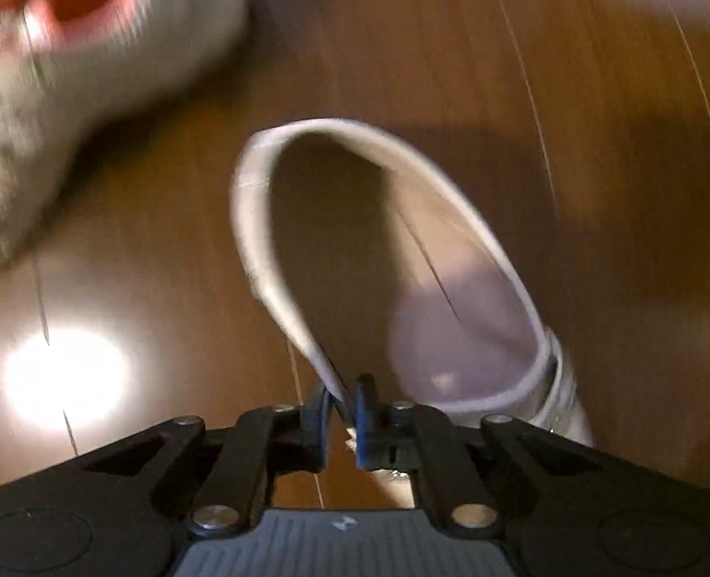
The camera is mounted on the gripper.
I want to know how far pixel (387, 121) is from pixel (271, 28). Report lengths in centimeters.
8.0
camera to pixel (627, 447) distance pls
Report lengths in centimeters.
21.5
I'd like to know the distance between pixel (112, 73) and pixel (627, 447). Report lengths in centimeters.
32.6
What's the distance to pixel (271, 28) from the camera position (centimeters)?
19.9
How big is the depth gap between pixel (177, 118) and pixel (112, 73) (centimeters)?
5.5
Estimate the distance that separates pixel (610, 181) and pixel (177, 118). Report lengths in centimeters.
23.1
